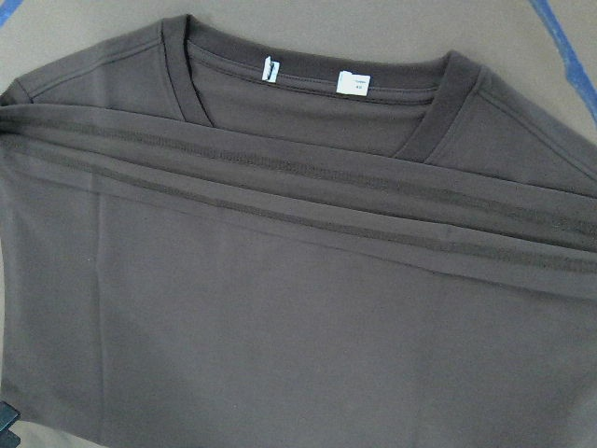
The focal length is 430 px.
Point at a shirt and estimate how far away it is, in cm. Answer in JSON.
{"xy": [252, 261], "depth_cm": 32.5}
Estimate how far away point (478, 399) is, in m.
0.308
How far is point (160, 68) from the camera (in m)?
0.301
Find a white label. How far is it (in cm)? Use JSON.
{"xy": [351, 84], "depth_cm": 27.3}
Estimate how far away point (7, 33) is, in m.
0.325
